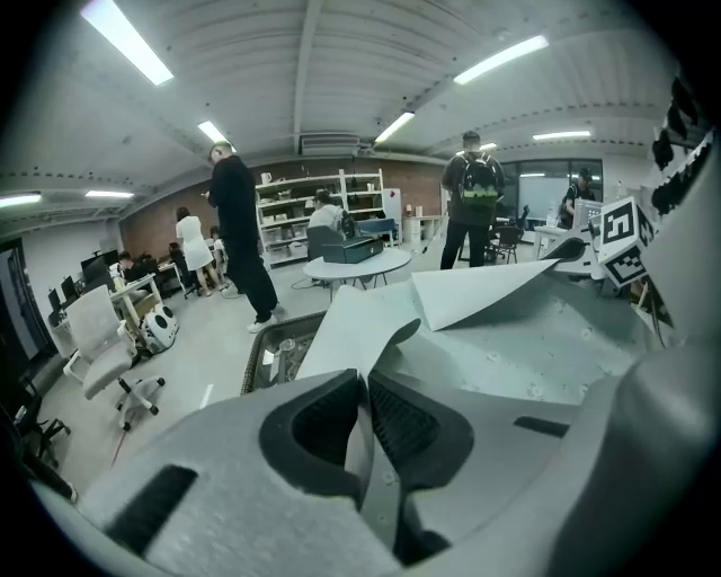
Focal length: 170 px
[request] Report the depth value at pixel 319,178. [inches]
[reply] About 131.0in
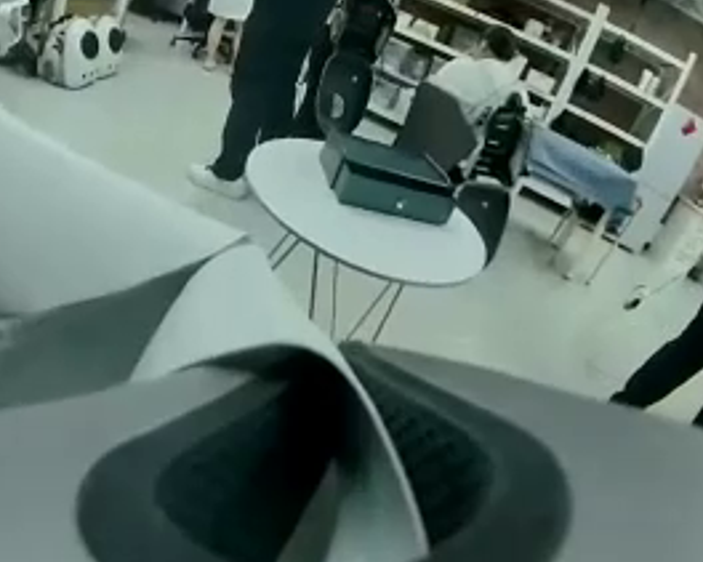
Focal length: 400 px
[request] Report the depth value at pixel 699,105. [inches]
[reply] About 127.7in
